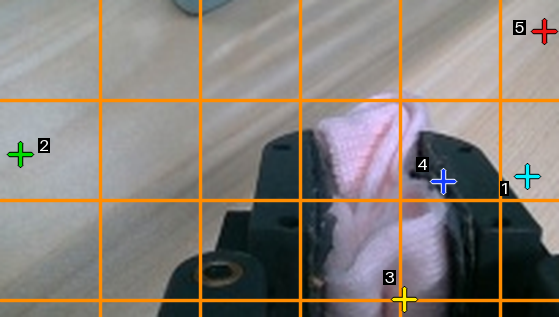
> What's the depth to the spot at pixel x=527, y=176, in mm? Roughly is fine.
~175 millimetres
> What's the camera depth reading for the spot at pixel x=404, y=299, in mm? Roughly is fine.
~81 millimetres
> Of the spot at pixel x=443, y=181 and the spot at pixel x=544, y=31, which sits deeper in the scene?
the spot at pixel x=544, y=31
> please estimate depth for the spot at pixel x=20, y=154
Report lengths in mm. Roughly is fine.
~137 millimetres
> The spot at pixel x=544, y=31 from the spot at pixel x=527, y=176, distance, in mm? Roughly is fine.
~60 millimetres
